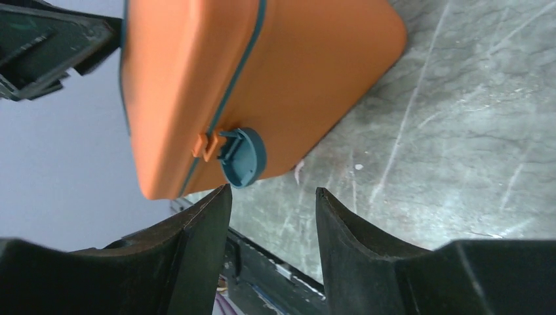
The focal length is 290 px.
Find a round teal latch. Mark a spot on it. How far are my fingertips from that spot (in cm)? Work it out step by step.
Where the fingertips would meet: at (272, 192), depth: about 14.9 cm
Round teal latch: at (242, 157), depth: about 19.8 cm
Ahead = object depth - fingertip depth = 19.8 - 14.9 = 4.9 cm
Right of the fingertips: about -2.3 cm
Down from the fingertips: about -1.8 cm
Straight-line distance = sqrt(ahead^2 + right^2 + down^2) = sqrt(4.9^2 + (-2.3)^2 + (-1.8)^2) = 5.7 cm
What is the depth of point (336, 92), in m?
0.209
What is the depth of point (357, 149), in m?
0.249
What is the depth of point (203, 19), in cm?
11.7
